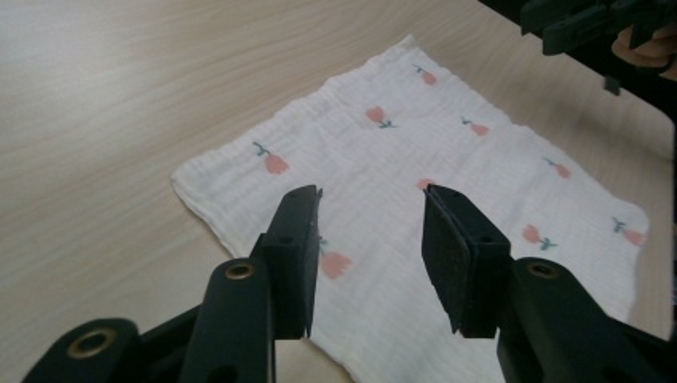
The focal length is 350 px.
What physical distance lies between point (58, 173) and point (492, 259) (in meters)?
0.214

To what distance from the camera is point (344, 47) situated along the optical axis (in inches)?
13.06

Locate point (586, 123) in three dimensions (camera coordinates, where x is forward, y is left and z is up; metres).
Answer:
(0.372, -0.269, 0.074)

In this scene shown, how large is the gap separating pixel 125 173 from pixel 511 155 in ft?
0.957

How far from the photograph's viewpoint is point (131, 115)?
21.7cm

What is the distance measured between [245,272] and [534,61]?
48.3 cm

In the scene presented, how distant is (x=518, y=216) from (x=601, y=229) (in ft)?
0.259

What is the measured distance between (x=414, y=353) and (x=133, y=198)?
170 millimetres

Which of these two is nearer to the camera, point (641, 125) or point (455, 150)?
point (455, 150)

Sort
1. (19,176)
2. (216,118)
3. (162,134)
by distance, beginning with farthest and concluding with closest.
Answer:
1. (216,118)
2. (162,134)
3. (19,176)

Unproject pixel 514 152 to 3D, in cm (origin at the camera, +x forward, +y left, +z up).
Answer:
(30.5, -15.6, 3.5)

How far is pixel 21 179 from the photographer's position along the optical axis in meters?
0.176

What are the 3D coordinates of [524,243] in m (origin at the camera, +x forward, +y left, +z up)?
(0.244, -0.131, -0.036)

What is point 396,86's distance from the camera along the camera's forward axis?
0.316 metres

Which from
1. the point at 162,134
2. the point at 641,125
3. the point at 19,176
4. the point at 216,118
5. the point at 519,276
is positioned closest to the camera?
the point at 519,276

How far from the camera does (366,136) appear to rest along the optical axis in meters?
0.265

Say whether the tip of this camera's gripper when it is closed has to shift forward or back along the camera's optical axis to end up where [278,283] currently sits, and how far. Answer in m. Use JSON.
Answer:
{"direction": "back", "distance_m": 0.040}

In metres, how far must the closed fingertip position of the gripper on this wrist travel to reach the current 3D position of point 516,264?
0.051

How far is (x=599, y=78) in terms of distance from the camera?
453mm

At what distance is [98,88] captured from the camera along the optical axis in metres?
0.222

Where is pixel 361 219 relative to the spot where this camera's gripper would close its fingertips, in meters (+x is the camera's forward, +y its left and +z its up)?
(0.105, -0.005, -0.010)

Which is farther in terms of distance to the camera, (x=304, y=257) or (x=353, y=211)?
(x=353, y=211)

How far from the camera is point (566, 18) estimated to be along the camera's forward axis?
0.278 meters

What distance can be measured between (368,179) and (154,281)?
142 millimetres

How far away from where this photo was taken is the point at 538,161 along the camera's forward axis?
30.6 cm

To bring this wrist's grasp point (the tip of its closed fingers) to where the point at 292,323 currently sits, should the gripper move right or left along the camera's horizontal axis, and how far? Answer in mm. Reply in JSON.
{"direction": "left", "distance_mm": 19}

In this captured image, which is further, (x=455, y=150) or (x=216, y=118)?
(x=455, y=150)
